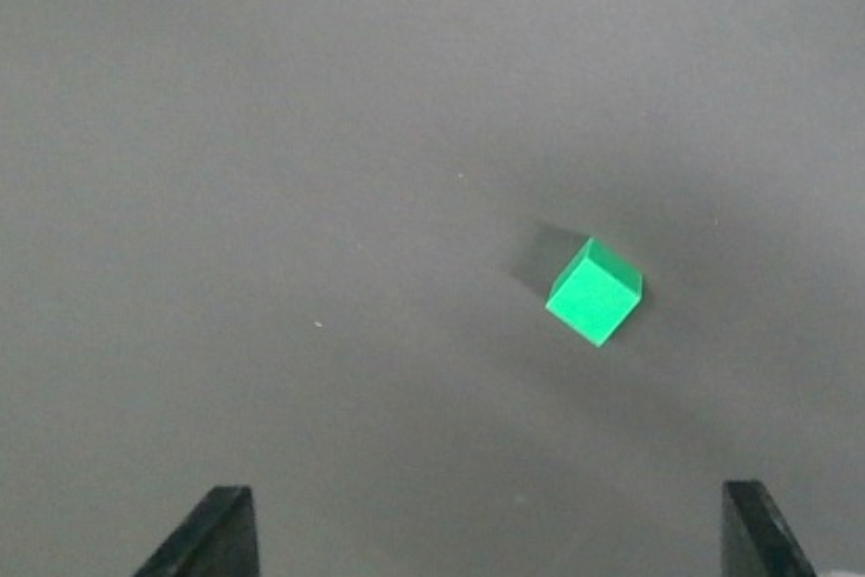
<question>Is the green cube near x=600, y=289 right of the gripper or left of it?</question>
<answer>right</answer>
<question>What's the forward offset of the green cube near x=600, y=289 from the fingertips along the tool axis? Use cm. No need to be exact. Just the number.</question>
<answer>25</answer>
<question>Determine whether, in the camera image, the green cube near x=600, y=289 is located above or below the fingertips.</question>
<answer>above</answer>
